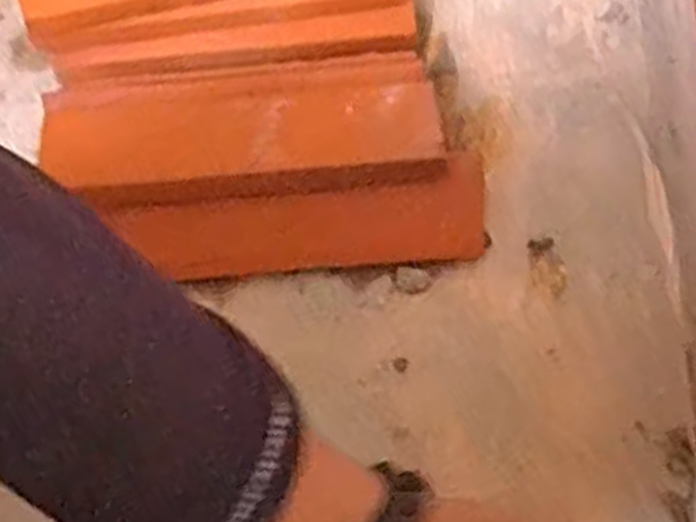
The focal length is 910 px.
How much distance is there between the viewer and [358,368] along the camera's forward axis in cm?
52.8

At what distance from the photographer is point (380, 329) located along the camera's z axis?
1.763ft

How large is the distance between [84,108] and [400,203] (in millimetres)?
194

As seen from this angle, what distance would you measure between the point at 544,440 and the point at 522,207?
14.5 centimetres

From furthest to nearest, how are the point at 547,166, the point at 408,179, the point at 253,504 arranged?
1. the point at 547,166
2. the point at 408,179
3. the point at 253,504

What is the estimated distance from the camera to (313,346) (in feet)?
1.742

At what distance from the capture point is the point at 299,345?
53.1 centimetres

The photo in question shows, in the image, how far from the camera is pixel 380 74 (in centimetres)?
54.4

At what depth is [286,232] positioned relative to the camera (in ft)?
1.746

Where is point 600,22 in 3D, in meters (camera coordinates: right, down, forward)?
(0.171, -0.161, 0.615)

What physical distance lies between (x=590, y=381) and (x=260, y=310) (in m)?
0.195

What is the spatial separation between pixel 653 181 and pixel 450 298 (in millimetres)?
150

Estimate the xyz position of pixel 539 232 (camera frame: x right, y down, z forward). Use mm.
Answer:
(118, -17, 559)

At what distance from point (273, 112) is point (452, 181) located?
0.112m

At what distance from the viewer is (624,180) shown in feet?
1.871

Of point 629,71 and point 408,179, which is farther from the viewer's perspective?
point 629,71

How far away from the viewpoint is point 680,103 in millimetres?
597

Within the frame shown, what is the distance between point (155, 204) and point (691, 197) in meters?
0.327

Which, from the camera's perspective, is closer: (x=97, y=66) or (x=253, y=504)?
(x=253, y=504)

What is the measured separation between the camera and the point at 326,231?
0.533m

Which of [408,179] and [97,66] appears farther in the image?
[97,66]

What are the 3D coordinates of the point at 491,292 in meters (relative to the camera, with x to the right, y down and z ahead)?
(0.086, 0.019, 0.547)

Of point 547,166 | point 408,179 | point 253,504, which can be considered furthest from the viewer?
point 547,166
